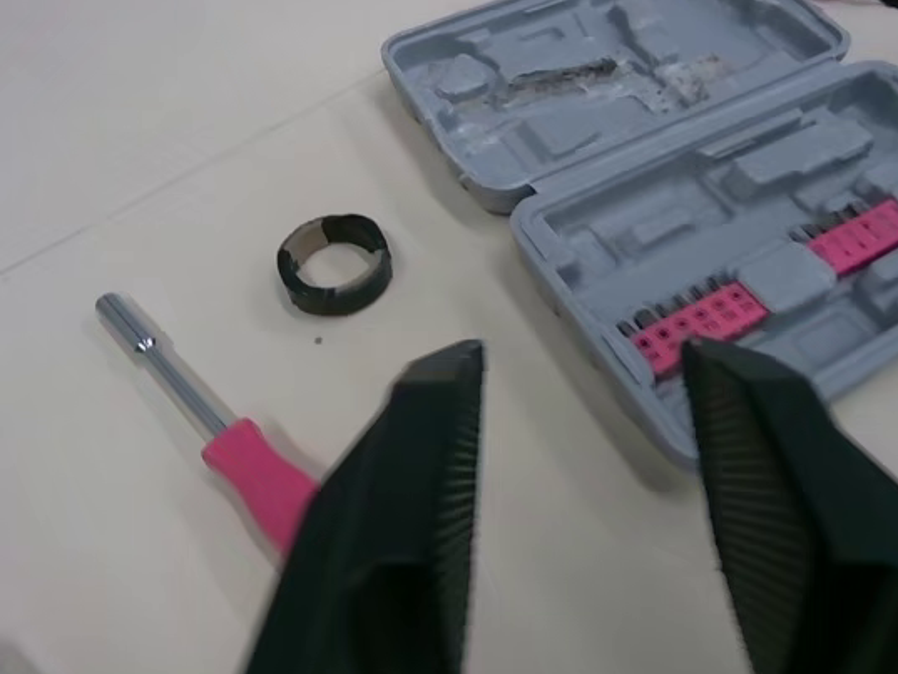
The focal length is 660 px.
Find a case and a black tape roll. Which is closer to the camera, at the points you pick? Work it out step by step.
Case: pixel (663, 116), depth ~ 30.6 cm
Black tape roll: pixel (355, 229), depth ~ 27.2 cm
Comparison: 27.2 < 30.6
Closer: black tape roll
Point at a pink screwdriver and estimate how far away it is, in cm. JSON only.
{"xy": [276, 492], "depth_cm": 20.2}
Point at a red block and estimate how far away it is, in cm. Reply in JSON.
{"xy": [726, 313], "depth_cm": 22.9}
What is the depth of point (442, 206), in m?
0.30
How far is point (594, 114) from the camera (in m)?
0.31
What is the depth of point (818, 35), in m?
0.32
